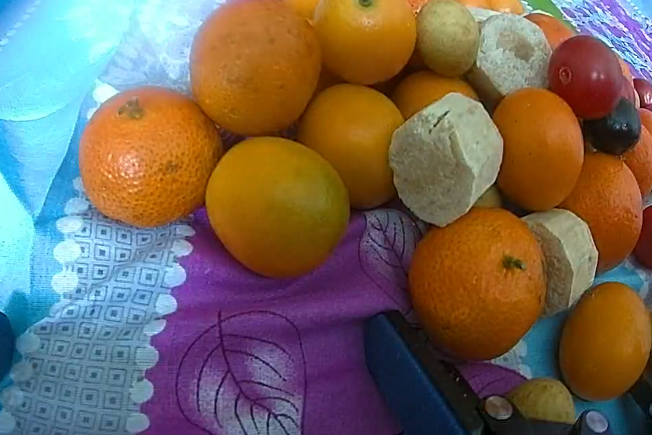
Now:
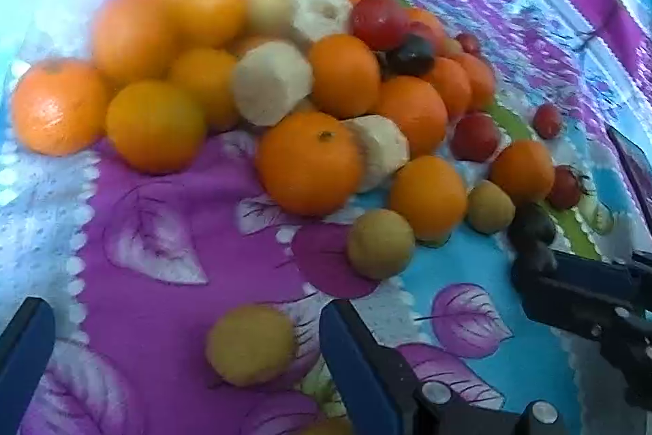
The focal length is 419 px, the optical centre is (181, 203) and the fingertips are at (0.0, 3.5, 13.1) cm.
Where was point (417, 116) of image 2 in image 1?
[615, 221]
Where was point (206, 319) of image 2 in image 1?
out of view
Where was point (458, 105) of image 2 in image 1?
[646, 191]
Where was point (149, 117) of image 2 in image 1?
[267, 201]
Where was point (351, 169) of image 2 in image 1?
[534, 311]
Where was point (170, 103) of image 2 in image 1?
[300, 182]
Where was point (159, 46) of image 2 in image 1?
[292, 78]
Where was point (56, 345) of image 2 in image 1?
out of view
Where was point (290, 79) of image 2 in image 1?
[479, 167]
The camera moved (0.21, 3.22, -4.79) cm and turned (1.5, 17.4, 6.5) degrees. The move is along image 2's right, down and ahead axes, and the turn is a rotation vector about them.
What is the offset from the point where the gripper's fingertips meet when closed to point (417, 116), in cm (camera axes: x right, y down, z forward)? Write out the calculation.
Same point in image 1: (615, 221)
Lens distortion: significant, but it mostly cancels in the depth
Without the rotation = (615, 221) rotated by (-1.5, -17.4, -6.5) degrees = (410, 194)
Disparity in y = 194 - 116 = 78 px
Pixels from centre = 194 - 203 = -9 px
Depth = (focal length * move down - pixels from centre * move ahead) / disparity = (419 * 3.22 - (-9) * (-4.79)) / 78 = (1349.18 - 43.11) / 78 = 1306.07 / 78 = 16.7 cm
Right of the camera ~ 10.8 cm
Down from the camera ~ -4.0 cm
From the fingertips = (right, down, depth) - fingertips = (10.8, -4.0, 16.7) - (0.0, 3.5, 13.1) = (10.8, -7.5, 3.6) cm
Between the fingers? no
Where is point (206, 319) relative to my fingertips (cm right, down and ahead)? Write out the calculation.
Same point in image 1: out of view, so can't triangulate
Estimated depth ~ 12.5 cm
Right of the camera = (x - centre x) * depth / focal length = (206 - 181) * 12.5 / 419 = 0.7 cm
Down from the camera = (y - centre y) * depth / focal length = (319 - 203) * 12.5 / 419 = 3.5 cm
From the fingertips = (right, down, depth) - fingertips = (0.7, 3.5, 12.5) - (0.0, 3.5, 13.1) = (0.7, 0.0, -0.6) cm
Between the fingers? yes
